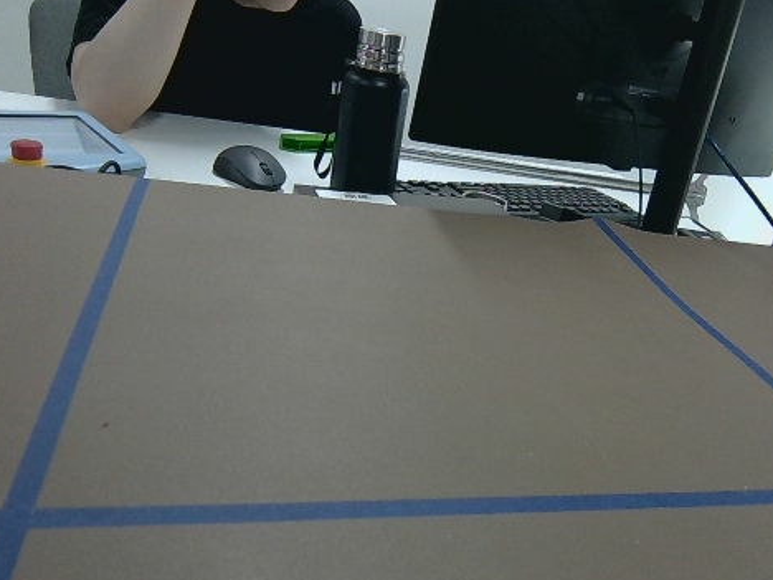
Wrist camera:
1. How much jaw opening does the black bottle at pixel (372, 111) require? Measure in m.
approx. 0.07 m
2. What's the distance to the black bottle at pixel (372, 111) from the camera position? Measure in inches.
approx. 30 in
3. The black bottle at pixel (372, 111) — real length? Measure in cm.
approx. 16 cm
